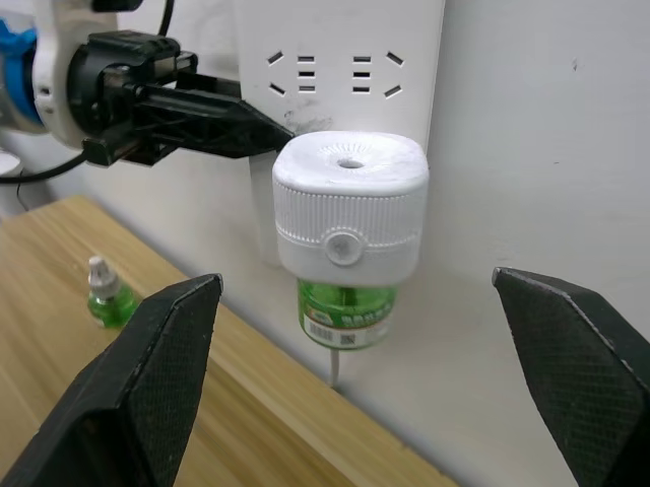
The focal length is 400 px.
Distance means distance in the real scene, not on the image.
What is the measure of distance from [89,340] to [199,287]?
15.29 inches

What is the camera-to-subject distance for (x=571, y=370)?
0.072 metres

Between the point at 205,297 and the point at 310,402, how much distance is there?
1.008 ft

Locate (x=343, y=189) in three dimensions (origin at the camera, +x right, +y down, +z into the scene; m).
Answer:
(0.006, -0.016, 0.123)

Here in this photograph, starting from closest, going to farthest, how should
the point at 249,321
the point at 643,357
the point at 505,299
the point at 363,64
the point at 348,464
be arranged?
the point at 643,357 → the point at 505,299 → the point at 363,64 → the point at 348,464 → the point at 249,321

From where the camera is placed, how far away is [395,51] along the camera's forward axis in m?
0.164

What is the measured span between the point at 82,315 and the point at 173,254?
13.7 centimetres

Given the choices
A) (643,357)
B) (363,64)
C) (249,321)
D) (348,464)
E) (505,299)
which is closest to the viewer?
(643,357)

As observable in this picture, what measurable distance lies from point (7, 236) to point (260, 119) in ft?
1.752

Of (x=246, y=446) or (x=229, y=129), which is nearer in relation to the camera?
(x=229, y=129)

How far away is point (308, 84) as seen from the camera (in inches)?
6.91

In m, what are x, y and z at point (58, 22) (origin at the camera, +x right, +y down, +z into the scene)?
(-0.113, -0.094, 0.167)

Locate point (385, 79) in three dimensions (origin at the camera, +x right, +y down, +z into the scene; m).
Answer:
(0.027, -0.070, 0.170)

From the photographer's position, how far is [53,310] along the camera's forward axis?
0.429 m

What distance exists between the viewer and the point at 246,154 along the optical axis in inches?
7.42

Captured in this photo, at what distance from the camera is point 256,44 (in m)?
0.172

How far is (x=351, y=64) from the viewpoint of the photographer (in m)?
0.169

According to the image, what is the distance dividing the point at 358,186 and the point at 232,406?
303 mm

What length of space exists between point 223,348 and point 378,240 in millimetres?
319

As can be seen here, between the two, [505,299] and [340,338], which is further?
[340,338]

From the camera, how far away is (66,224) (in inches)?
22.02

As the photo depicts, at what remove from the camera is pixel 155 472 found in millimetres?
64

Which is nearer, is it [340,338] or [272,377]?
[340,338]
